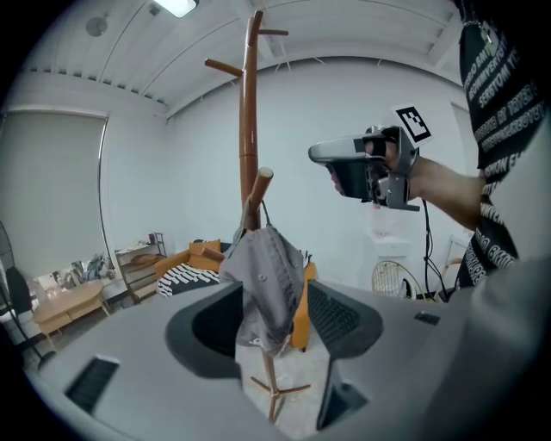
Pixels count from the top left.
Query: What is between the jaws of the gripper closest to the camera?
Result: A piece of grey fabric
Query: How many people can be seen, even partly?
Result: One
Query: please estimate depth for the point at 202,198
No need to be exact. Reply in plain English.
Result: The estimated depth of the point at 202,198 from the camera is 1568 mm.
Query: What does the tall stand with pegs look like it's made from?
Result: Wood
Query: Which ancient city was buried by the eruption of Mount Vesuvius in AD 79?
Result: Pompeii
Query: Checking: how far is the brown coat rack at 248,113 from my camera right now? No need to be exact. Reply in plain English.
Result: The brown coat rack at 248,113 has a depth from the camera of 191 mm.
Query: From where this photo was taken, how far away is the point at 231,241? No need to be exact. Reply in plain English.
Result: From the viewpoint of this photo, the point at 231,241 is 1518 mm away.
